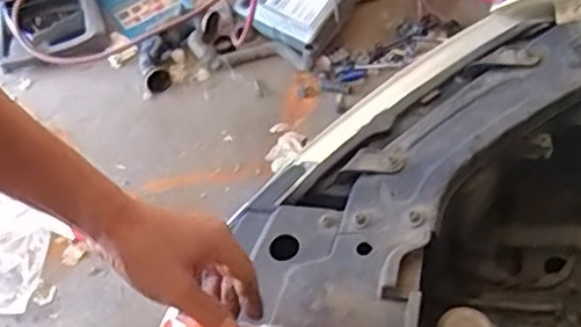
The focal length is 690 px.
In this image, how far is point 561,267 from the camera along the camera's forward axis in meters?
0.869

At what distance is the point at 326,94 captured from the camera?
5.642 ft

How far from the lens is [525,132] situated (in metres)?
0.686

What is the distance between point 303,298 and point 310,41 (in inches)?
46.59

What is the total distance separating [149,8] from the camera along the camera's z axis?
198.0 centimetres

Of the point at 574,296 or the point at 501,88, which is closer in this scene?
the point at 501,88

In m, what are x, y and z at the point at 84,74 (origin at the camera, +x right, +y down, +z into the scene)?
(-0.547, -0.233, 1.877)

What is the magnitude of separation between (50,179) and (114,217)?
5.0cm

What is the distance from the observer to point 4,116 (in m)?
0.471

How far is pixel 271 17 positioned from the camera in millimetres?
1749

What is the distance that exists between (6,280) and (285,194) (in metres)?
1.046

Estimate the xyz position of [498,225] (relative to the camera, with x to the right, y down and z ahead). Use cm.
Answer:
(27.3, 8.2, 88.6)

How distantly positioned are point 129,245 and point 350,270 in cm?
21.6

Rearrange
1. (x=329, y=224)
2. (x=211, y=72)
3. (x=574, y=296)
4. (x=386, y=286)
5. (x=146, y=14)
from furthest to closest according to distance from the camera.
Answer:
(x=146, y=14) > (x=211, y=72) > (x=574, y=296) > (x=329, y=224) > (x=386, y=286)

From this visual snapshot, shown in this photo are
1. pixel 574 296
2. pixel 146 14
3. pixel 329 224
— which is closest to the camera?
pixel 329 224

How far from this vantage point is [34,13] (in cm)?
199.2

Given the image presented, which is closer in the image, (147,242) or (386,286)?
(147,242)

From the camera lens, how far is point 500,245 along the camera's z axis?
905 millimetres

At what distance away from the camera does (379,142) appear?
693 mm

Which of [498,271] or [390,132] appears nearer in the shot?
[390,132]

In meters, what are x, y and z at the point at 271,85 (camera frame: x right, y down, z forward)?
(-0.045, -0.195, 1.757)

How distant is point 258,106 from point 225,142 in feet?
0.396

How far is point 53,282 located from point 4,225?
0.208 metres
